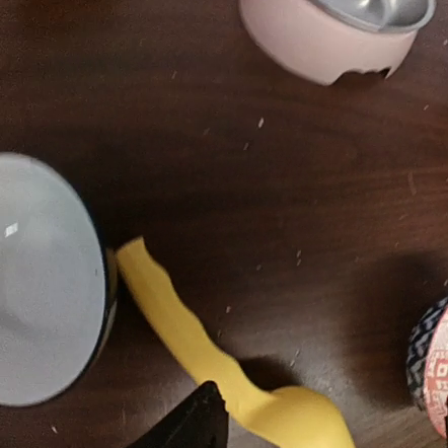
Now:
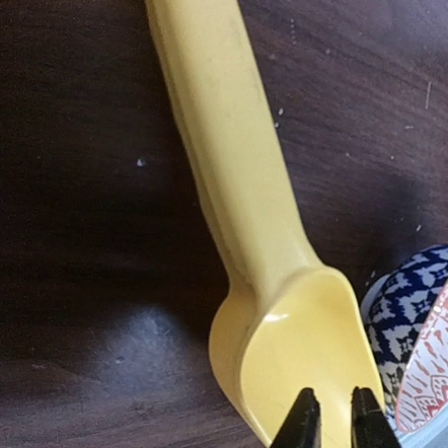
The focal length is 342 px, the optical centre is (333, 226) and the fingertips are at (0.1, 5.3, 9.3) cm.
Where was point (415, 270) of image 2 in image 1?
[424, 320]
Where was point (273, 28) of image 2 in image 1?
[274, 207]
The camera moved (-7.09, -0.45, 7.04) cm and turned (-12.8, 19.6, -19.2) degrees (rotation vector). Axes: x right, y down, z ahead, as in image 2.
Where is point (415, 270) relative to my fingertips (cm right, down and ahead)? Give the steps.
Same point in image 1: (424, 320)
Lens distortion: small
Corrected for the turn = (424, 320) rotated by (12.8, -19.6, 19.2) degrees = (284, 245)
Parallax in x = 284 - 415 = -131 px
Pixels from centre = 284 - 333 = -49 px
Depth = (focal length * move right - pixels from centre * move ahead) / parallax = (342 * (-7.09) - (-49) * 7.04) / (-131) = (-2424.78 - (-344.96)) / (-131) = -2079.82 / (-131) = 15.9 cm
Right of the camera = (x - centre x) * depth / focal length = (415 - 333) * 15.9 / 342 = 3.8 cm
Down from the camera = (y - centre y) * depth / focal length = (270 - 226) * 15.9 / 342 = 2.0 cm
From the fingertips = (right, down, depth) - fingertips = (3.8, 2.0, 15.9) - (0.1, 5.3, 9.3) = (3.7, -3.3, 6.6) cm
Would closing now pinch that exact spot? no
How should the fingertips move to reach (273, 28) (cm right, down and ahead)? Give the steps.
Same point in image 1: (274, 207)
Lens distortion: noticeable, but triangulation still works here
Corrected for the turn = (274, 207) rotated by (12.8, -19.6, 19.2) degrees = (162, 77)
Parallax in x = 162 - 273 = -111 px
Pixels from centre = 162 - 333 = -171 px
Depth = (focal length * move right - pixels from centre * move ahead) / parallax = (342 * (-7.09) - (-171) * 7.04) / (-111) = (-2424.78 - (-1203.84)) / (-111) = -1220.94 / (-111) = 11.0 cm
Right of the camera ≈ -2.2 cm
Down from the camera ≈ -7.2 cm
From the fingertips = (right, down, depth) - fingertips = (-2.2, -7.2, 11.0) - (0.1, 5.3, 9.3) = (-2.3, -12.5, 1.7) cm
Would closing now pinch that exact spot? no
